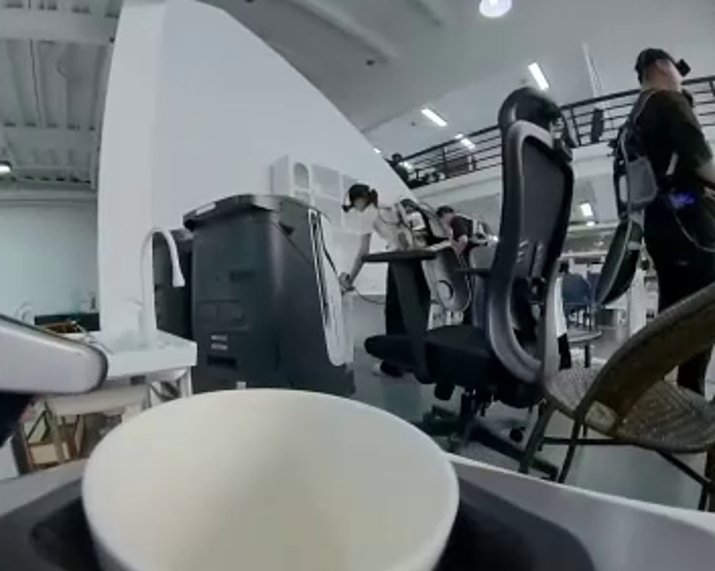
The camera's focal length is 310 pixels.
Operator: what is distance of the spot at column 510, row 159 to the camera
Reply in plain English.
Robot: Roughly 0.68 m from the viewpoint.
Operator: i need the depth for the spot at column 356, row 98
Reply in plain English.
Robot: The depth is 6.48 m.
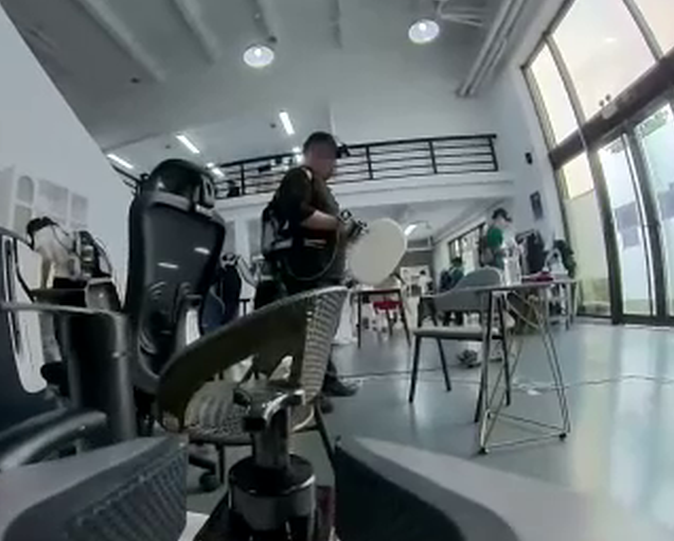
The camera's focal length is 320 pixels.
Operator: what is distance of the spot at column 484, row 310 to the camera
Reply in plain English.
Robot: Roughly 1.61 m from the viewpoint.
Operator: i need the depth for the spot at column 378, row 71
Reply in plain English.
Robot: The depth is 5.65 m.
